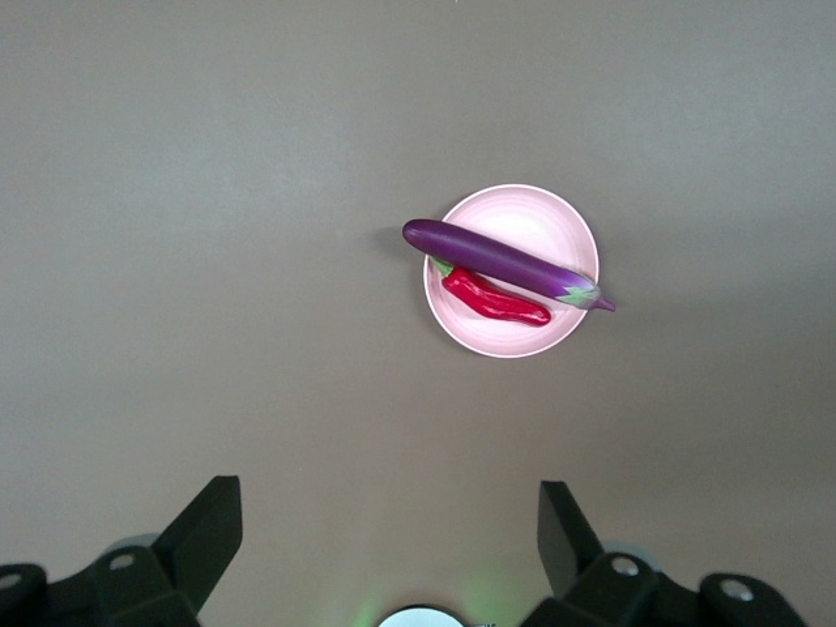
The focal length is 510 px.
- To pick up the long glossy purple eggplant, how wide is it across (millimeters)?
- Around 35 mm across.
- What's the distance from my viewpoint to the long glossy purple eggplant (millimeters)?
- About 531 mm.
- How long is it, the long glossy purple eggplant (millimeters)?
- Roughly 245 mm at its longest.
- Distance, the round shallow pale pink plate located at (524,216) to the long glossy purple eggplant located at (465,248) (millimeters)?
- Looks like 100 mm.
